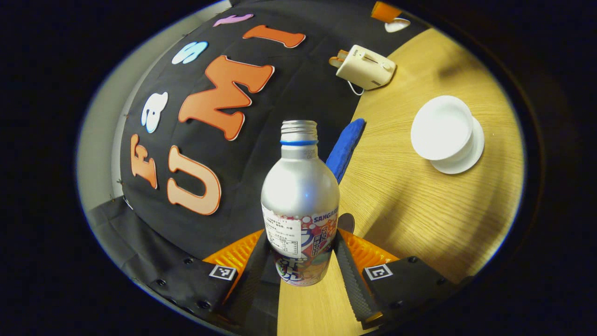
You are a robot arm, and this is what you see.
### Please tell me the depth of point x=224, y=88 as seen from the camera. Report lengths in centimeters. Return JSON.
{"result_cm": 47.3}

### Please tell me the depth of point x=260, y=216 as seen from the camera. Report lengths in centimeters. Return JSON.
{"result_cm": 62.8}

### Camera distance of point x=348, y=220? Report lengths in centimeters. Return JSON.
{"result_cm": 28.0}

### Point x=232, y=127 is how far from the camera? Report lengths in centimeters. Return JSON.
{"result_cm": 52.1}

